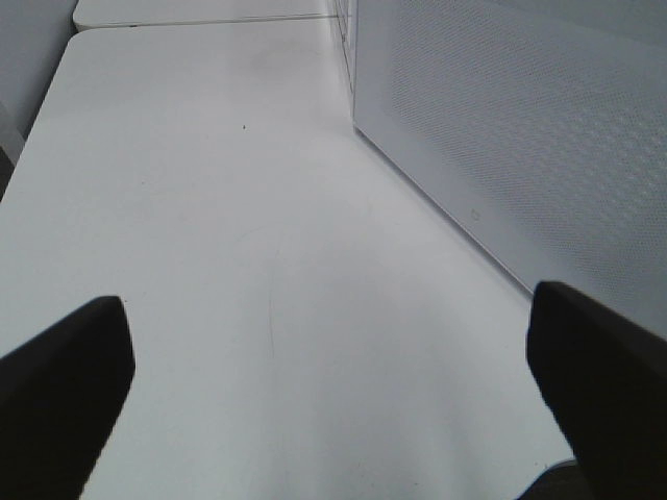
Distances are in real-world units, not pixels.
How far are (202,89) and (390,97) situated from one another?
0.25 metres

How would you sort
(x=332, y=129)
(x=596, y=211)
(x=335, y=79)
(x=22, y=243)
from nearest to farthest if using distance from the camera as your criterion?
(x=596, y=211) < (x=22, y=243) < (x=332, y=129) < (x=335, y=79)

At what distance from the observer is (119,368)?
0.12 metres

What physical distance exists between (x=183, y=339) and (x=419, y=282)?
0.19 meters

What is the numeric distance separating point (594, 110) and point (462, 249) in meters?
0.19

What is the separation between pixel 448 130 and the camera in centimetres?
40.3

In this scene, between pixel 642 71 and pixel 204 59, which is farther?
pixel 204 59

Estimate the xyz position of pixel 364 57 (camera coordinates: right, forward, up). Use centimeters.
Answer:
(2.9, 46.6, 15.3)

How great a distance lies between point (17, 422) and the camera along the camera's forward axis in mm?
83

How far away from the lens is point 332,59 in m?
0.63

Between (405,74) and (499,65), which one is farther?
(405,74)

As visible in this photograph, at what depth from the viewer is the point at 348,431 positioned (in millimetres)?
352

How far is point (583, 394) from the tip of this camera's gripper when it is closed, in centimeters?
5.3

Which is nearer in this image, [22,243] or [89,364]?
[89,364]

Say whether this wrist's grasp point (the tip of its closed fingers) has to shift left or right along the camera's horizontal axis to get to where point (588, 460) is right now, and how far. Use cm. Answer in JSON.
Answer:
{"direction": "right", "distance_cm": 4.9}

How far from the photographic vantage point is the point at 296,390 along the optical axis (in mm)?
370

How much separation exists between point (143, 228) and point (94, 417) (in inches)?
15.00

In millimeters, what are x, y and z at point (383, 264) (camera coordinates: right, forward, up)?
(44, 440, -32)

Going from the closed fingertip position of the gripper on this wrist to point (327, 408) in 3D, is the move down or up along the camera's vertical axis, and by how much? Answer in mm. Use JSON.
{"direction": "down", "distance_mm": 96}

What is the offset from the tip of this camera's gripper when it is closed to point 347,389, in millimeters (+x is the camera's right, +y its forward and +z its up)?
(11, 250, -85)

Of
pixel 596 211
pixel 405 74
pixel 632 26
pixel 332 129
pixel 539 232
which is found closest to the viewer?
pixel 632 26

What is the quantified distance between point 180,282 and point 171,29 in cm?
40.1

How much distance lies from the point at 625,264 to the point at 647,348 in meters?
0.25

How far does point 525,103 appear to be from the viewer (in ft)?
1.07

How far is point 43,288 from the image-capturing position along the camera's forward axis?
42.7 cm

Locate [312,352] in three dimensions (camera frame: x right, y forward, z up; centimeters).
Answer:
(-1.5, 38.9, -9.5)

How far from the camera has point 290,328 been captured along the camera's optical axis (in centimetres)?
40.2
